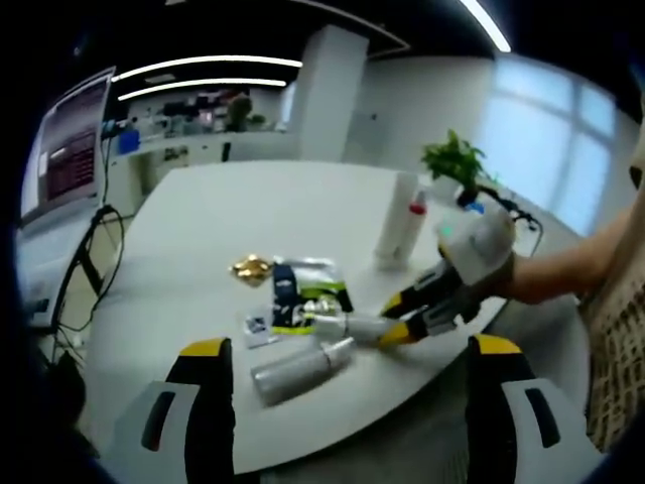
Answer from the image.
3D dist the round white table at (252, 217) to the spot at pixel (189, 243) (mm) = 173
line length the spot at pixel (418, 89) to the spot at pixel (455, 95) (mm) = 579
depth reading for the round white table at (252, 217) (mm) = 484
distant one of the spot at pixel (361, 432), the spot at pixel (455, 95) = spot at pixel (455, 95)
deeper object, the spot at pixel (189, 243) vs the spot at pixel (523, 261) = spot at pixel (189, 243)
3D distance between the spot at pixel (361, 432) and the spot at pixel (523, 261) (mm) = 258
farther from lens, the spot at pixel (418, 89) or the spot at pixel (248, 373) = spot at pixel (418, 89)
